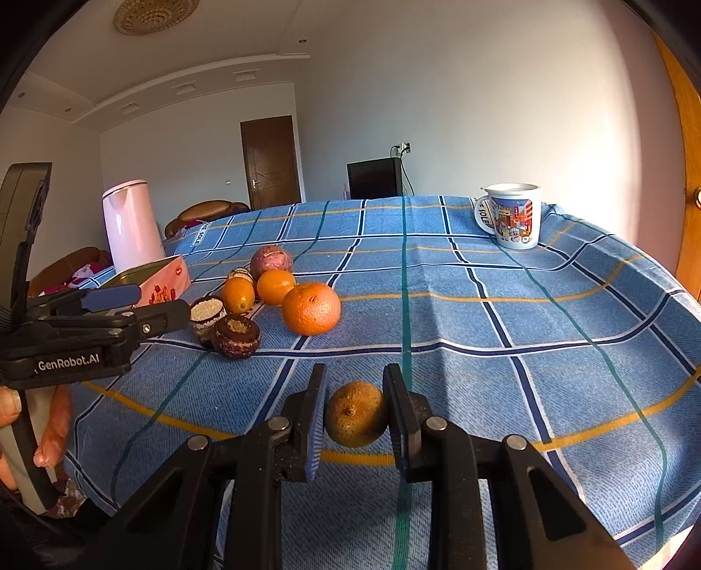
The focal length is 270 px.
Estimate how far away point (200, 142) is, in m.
3.202
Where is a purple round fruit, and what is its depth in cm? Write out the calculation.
Position in the image: (270, 262)
Endpoints: (249, 266), (291, 256)
Span in pixels = √((291 − 249)² + (266 − 256)²) = 43 px
Actual span ≈ 4.7 cm
Depth = focal length × actual span / span in pixels = 270 × 4.7 / 43 = 29.5 cm
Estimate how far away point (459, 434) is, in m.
0.067
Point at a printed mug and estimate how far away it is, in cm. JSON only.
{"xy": [513, 215], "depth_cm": 33.7}
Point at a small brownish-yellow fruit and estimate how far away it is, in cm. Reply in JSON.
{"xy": [356, 413], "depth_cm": 9.1}
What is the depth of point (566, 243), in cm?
29.2
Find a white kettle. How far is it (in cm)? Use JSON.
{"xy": [132, 226], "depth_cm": 40.9}
